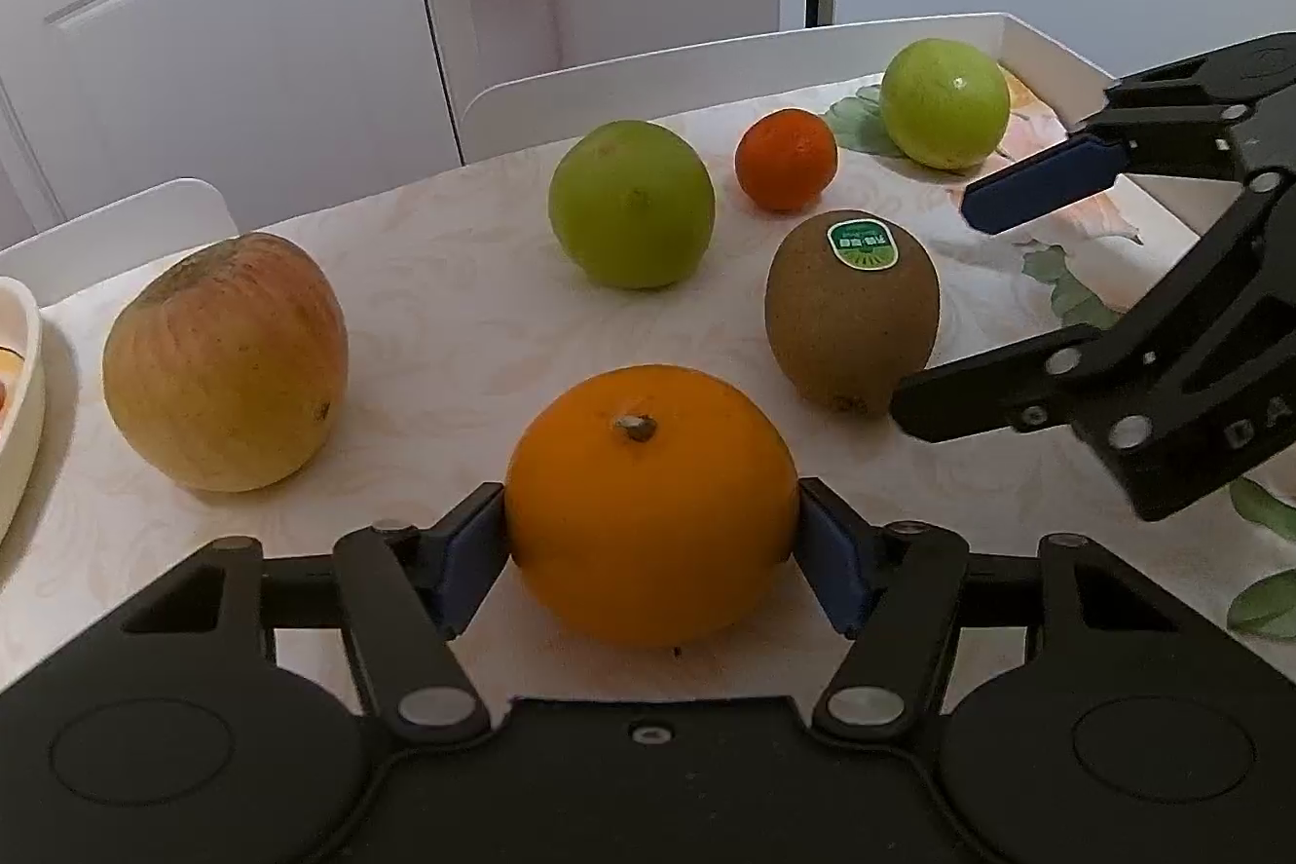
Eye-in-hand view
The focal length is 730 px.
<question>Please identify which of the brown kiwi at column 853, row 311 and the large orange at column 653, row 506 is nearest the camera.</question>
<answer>large orange</answer>
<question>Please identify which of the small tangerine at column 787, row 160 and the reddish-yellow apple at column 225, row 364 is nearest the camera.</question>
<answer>reddish-yellow apple</answer>
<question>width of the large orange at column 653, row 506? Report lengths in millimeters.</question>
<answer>56</answer>
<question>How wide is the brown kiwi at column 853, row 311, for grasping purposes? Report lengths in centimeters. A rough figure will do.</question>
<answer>5</answer>
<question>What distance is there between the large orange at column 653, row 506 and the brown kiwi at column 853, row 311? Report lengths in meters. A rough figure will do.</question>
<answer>0.08</answer>
